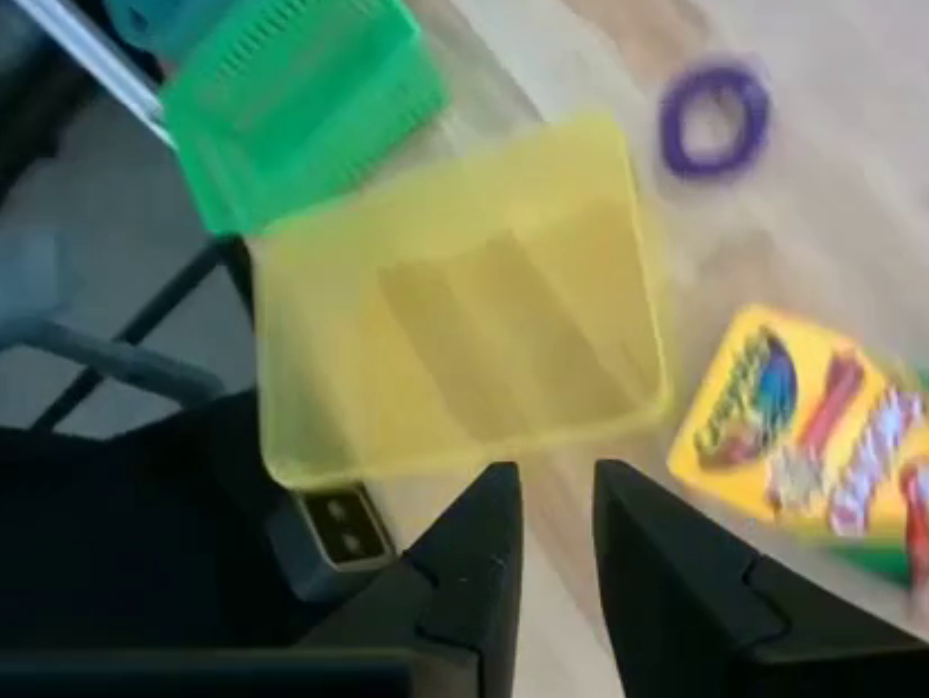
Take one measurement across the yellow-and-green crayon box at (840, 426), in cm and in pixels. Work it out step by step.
Real span ≈ 6.9 cm
Endpoints: (794, 532), (872, 357)
Span in pixels = √((872 - 794)² + (532 - 357)²) = 192 px
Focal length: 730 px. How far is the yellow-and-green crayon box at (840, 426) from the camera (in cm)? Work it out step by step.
Distance = focal length · real span / span in pixels = 730 · 6.9 / 192 = 26.2 cm
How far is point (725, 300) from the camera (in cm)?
31.4
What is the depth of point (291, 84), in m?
0.444
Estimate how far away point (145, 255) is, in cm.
151.5
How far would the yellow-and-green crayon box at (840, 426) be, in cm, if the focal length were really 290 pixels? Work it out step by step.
Distance = focal length · real span / span in pixels = 290 · 6.9 / 192 = 10.4 cm
